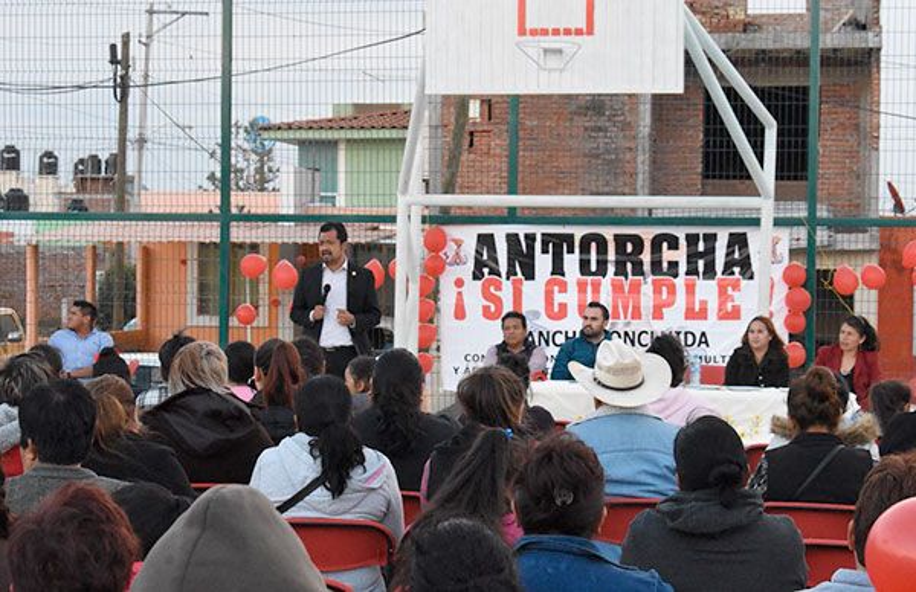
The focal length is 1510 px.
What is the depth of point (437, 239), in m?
11.883
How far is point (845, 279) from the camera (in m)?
11.578
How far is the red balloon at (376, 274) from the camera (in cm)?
1178.1
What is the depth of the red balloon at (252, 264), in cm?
1194.5
